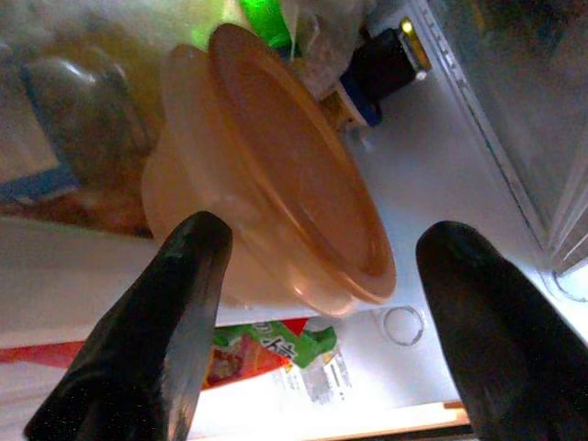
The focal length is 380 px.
How much more distant than the point at <254, 77> is the point at <312, 378>? Answer in a sentence.
The depth of the point at <312, 378> minus the depth of the point at <254, 77> comes out to 325 millimeters.
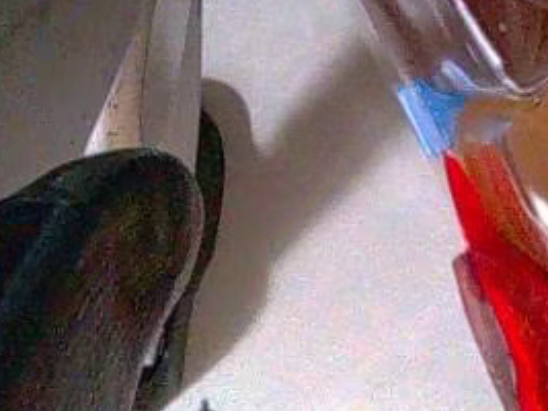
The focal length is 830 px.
How much more distant than the point at <122, 159> is the point at <516, 307>? Answer in a sentence.
The depth of the point at <516, 307> minus the depth of the point at <122, 159> comes out to 231 millimeters.
